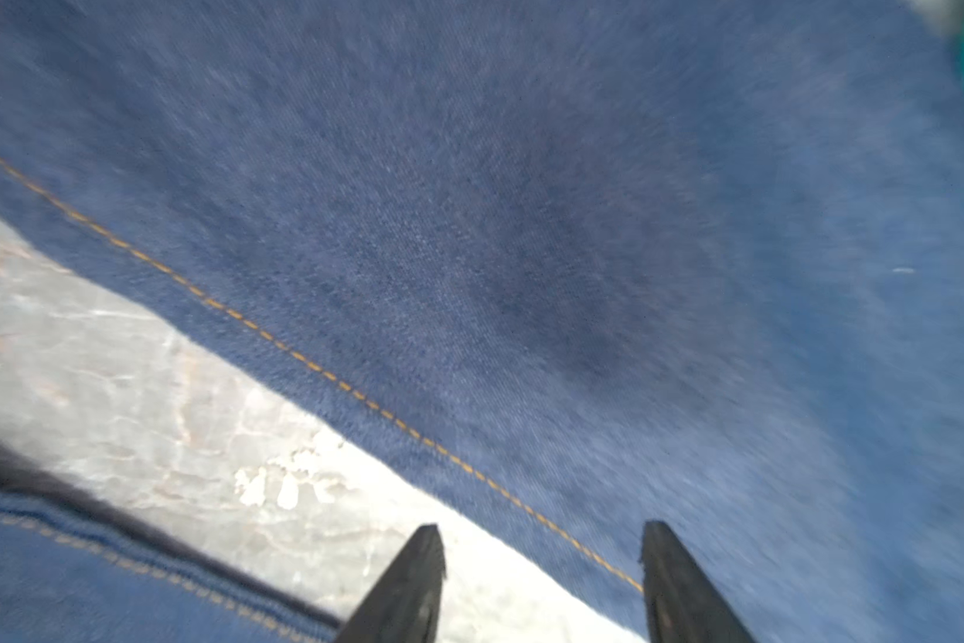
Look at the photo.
Input: How far does the hand need to go straight ahead to be even with the orange stitching at (73, 215)? Answer in centimeters. Leave out the unit.
Output: 4.0
Input: For alignment with the orange stitching at (73, 215), would you move the gripper left or right?
Output: left
Input: Please tell me if, in the camera image, the end effector must shift up or down to be aimed at the orange stitching at (73, 215).
Output: up
